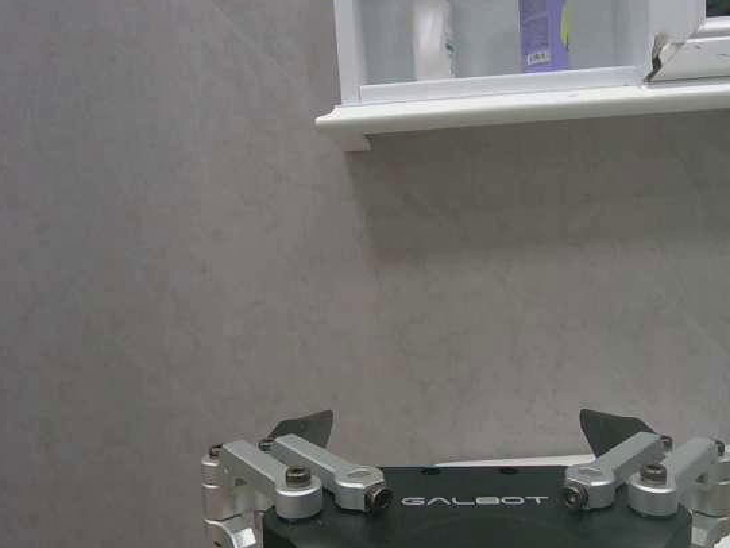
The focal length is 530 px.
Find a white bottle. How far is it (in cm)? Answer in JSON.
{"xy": [429, 45], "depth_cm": 49.2}
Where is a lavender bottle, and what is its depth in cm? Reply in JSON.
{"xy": [545, 56], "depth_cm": 47.5}
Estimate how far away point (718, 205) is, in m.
0.572
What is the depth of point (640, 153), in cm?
56.7
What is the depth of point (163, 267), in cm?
59.9
